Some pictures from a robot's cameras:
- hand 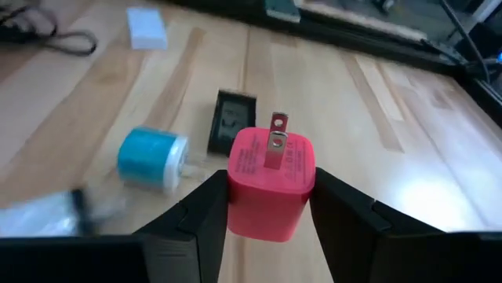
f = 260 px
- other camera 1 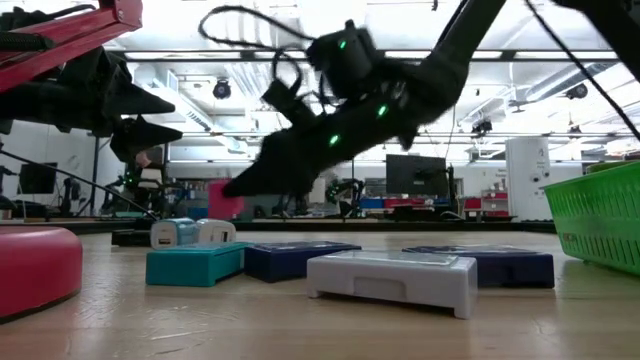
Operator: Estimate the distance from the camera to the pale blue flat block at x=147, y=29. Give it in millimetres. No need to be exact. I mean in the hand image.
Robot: About 261 millimeters from the camera.
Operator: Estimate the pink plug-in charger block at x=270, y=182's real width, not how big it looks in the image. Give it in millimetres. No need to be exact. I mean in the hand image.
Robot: I'd say 30 millimeters.
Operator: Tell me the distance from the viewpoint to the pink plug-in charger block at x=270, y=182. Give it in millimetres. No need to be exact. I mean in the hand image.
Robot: Depth: 92 millimeters.
